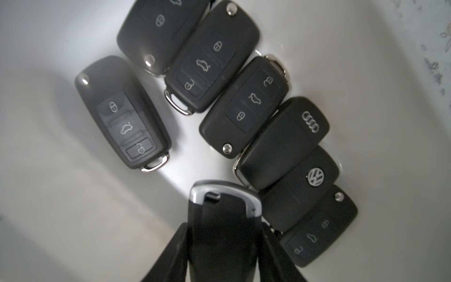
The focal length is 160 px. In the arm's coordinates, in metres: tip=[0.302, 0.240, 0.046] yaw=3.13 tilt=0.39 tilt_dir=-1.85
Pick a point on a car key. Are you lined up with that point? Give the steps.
Car key: at (224, 207)
Going straight down, the gripper lands at: (223, 231)
Error right in the image ≈ -0.001 m
Error up in the image ≈ 0.018 m
Image right, in the arm's axes = (cos(yaw), sin(yaw)) = (cos(3.13), sin(3.13)) = (-1.000, 0.012)
Image up, in the arm's axes = (-sin(yaw), cos(yaw)) = (-0.012, -1.000)
Move = error right * image right + error up * image up = -0.001 * (-1.000, 0.012) + 0.018 * (-0.012, -1.000) = (0.001, -0.018) m
Goal = tip + move = (0.302, 0.240) + (0.001, -0.018) = (0.303, 0.222) m
Distance to move = sqrt(0.001^2 + (-0.018)^2) = 0.018 m
Lined up (within 0.02 m)? 0.018 < 0.02, so yes
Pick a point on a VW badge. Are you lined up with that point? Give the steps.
VW badge: at (316, 177)
Going straight down, the gripper lands at: (223, 231)
Error right in the image ≈ 0.066 m
Error up in the image ≈ 0.026 m
Image right, in the arm's axes = (cos(yaw), sin(yaw)) = (cos(3.13), sin(3.13)) = (-1.000, 0.012)
Image up, in the arm's axes = (-sin(yaw), cos(yaw)) = (-0.012, -1.000)
Move = error right * image right + error up * image up = 0.066 * (-1.000, 0.012) + 0.026 * (-0.012, -1.000) = (-0.066, -0.025) m
Goal = tip + move = (0.302, 0.240) + (-0.066, -0.025) = (0.236, 0.215) m
Distance to move = sqrt((-0.066)^2 + (-0.025)^2) = 0.071 m
Lined up (within 0.02 m)? 0.071 >= 0.02, so no
